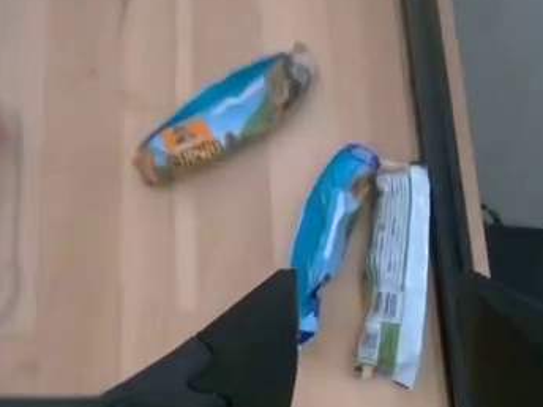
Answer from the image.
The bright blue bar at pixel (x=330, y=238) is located 0.190 m from the end effector's fingertips.
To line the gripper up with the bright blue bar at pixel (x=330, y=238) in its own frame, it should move 0.009 m to the left and 0.058 m down.
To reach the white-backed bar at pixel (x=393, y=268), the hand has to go right.
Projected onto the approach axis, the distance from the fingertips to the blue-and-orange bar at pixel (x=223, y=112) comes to 0.226 m.
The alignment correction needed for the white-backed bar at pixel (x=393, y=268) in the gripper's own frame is 0.028 m to the right and 0.075 m down.
